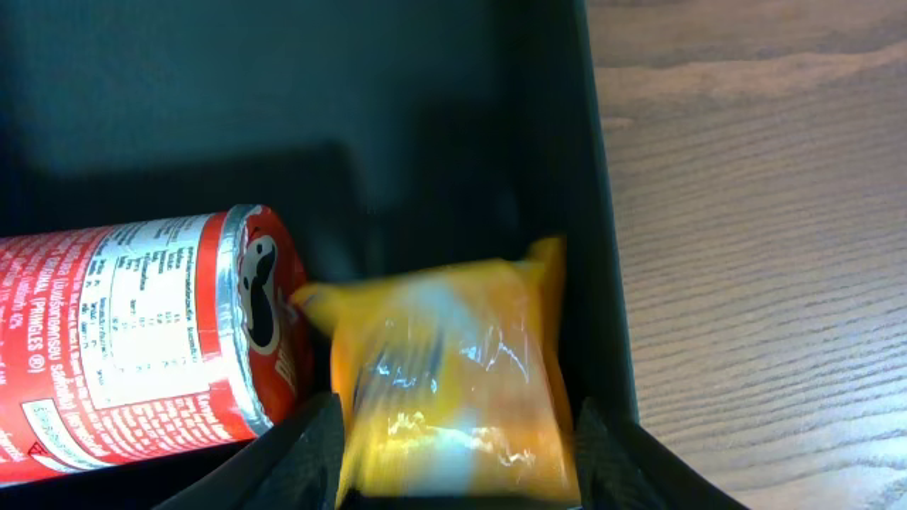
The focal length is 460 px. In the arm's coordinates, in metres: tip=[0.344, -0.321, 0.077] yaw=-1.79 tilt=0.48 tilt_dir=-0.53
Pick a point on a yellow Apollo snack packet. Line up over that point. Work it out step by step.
Yellow Apollo snack packet: at (448, 383)
Spot straight below the gripper: (443, 396)
Offset right in the picture: about 0.001 m
Offset up in the picture: about 0.003 m
Picture right, in the arm's axes = (cos(yaw), sin(yaw)) = (cos(-1.79), sin(-1.79)) = (-0.217, -0.976)
Picture up, in the arm's axes = (-sin(yaw), cos(yaw)) = (0.976, -0.217)
Move = offset right * picture right + offset up * picture up = 0.001 * (-0.217, -0.976) + 0.003 * (0.976, -0.217) = (0.003, -0.002) m
New position = tip + move = (0.344, -0.321) + (0.003, -0.002) = (0.347, -0.323) m
Distance to move = sqrt(0.003^2 + (-0.002)^2) = 0.004 m
Lined up to begin with (within 0.02 m)? 0.004 < 0.02, so yes
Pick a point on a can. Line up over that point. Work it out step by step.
Can: at (156, 356)
Spot straight below the gripper: (443, 396)
Offset right in the picture: about -0.062 m
Offset up in the picture: about 0.012 m
Picture right, in the arm's axes = (cos(yaw), sin(yaw)) = (cos(-1.79), sin(-1.79)) = (-0.217, -0.976)
Picture up, in the arm's axes = (-sin(yaw), cos(yaw)) = (0.976, -0.217)
Move = offset right * picture right + offset up * picture up = -0.062 * (-0.217, -0.976) + 0.012 * (0.976, -0.217) = (0.025, 0.058) m
New position = tip + move = (0.344, -0.321) + (0.025, 0.058) = (0.369, -0.263) m
Distance to move = sqrt(0.025^2 + 0.058^2) = 0.063 m
Lined up to begin with (within 0.02 m)? 0.063 >= 0.02, so no
